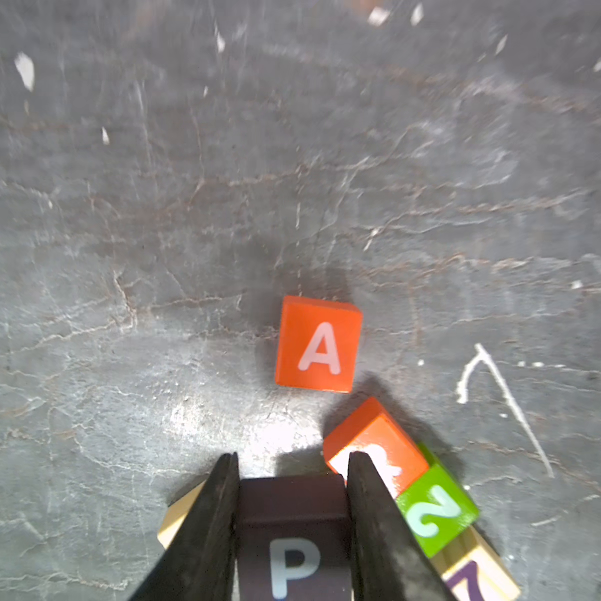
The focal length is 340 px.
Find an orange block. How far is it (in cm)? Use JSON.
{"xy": [371, 432], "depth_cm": 12.9}
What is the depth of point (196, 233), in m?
0.13
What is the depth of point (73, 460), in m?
0.14
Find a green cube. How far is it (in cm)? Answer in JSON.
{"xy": [437, 508], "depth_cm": 13.4}
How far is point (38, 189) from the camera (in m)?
0.13
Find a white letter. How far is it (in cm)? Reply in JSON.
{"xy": [281, 545], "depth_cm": 7.8}
